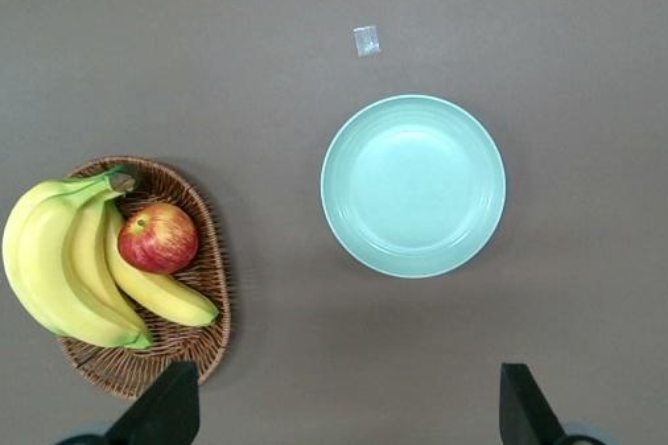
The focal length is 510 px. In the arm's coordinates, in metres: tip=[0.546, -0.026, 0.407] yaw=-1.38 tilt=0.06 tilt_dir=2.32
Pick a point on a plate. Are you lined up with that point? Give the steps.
Plate: pixel (412, 177)
Spot straight below the gripper: (393, 191)
Error right in the image ≈ 0.021 m
Error up in the image ≈ 0.015 m
Image right, in the arm's axes = (cos(yaw), sin(yaw)) = (cos(-1.38), sin(-1.38)) = (0.190, -0.982)
Image up, in the arm's axes = (-sin(yaw), cos(yaw)) = (0.982, 0.190)
Move = error right · image right + error up · image up = 0.021 · (0.190, -0.982) + 0.015 · (0.982, 0.190) = (0.019, -0.018) m
Goal = tip + move = (0.546, -0.026) + (0.019, -0.018) = (0.565, -0.044) m
Length of the move = √(0.019² + (-0.018)²) = 0.026 m
Lined up (within 0.02 m)? 0.026 ≥ 0.02, so no
